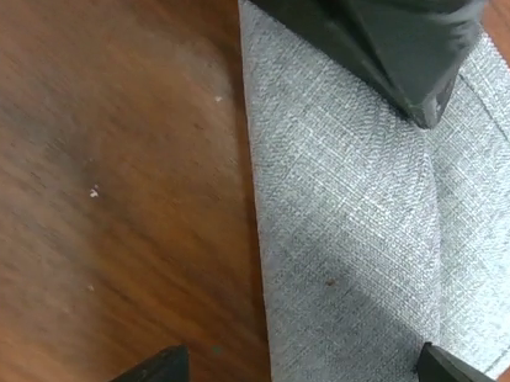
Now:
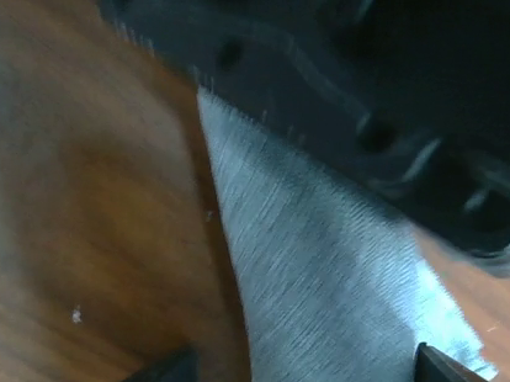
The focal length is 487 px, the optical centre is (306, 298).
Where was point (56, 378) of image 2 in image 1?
[72, 259]
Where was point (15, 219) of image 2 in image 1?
[45, 90]
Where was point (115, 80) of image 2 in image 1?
out of view
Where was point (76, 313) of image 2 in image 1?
[95, 191]
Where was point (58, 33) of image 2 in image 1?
out of view
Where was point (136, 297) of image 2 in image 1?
[150, 179]
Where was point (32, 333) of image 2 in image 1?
[54, 208]
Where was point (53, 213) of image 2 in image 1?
[79, 86]
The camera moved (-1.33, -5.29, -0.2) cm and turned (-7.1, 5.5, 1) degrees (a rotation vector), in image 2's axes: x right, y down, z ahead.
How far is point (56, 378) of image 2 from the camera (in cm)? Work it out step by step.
In image 1: (72, 259)
Lens distortion: small
Corrected for the turn = (72, 259) rotated by (7.1, -5.5, -1) degrees = (5, 198)
Parallax in y = 198 − 378 = -180 px
Pixels from centre = 198 − 298 = -100 px
Depth = (focal length × move down − pixels from centre × move ahead) / parallax = (487 × (-5.29) − (-100) × (-0.2)) / (-180) = (-2576.23 − 20) / (-180) = -2596.23 / (-180) = 14.4 cm
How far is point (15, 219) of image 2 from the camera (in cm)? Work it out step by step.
In image 1: (45, 90)
Lens distortion: small
Corrected for the turn = (45, 90) rotated by (7.1, -5.5, -1) degrees = (-44, 4)
Parallax in y = 4 − 219 = -215 px
Pixels from centre = 4 − 298 = -294 px
Depth = (focal length × move down − pixels from centre × move ahead) / parallax = (487 × (-5.29) − (-294) × (-0.2)) / (-215) = (-2576.23 − 58.8) / (-215) = -2635.03 / (-215) = 12.3 cm
